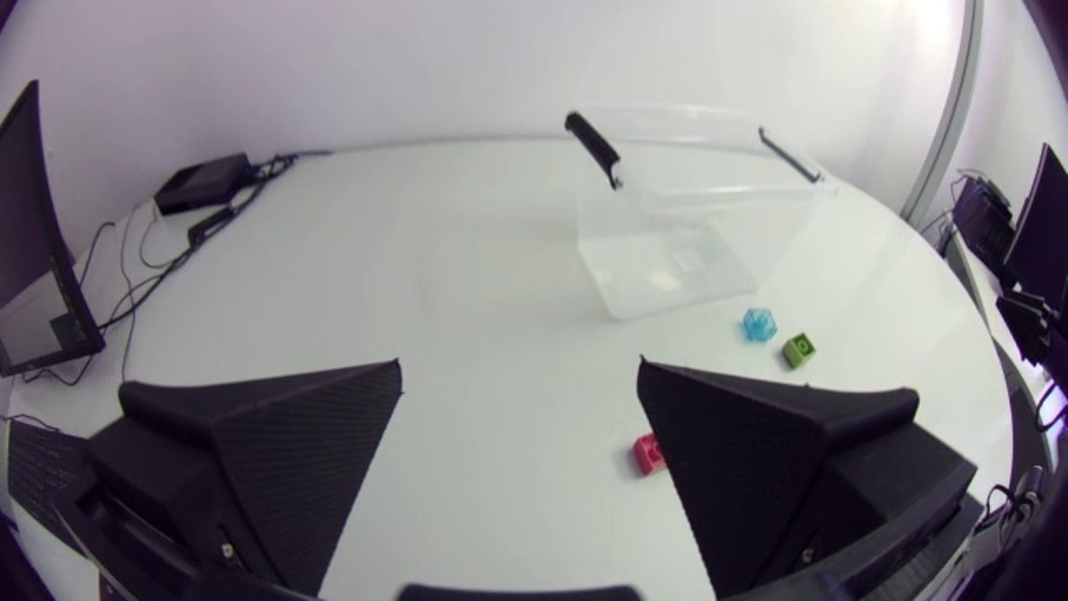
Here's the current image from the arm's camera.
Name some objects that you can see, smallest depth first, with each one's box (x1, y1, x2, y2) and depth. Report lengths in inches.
- clear plastic box: [566, 107, 836, 319], 10.3 in
- red toy block: [632, 434, 666, 476], 10.6 in
- green toy block: [783, 334, 816, 369], 13.1 in

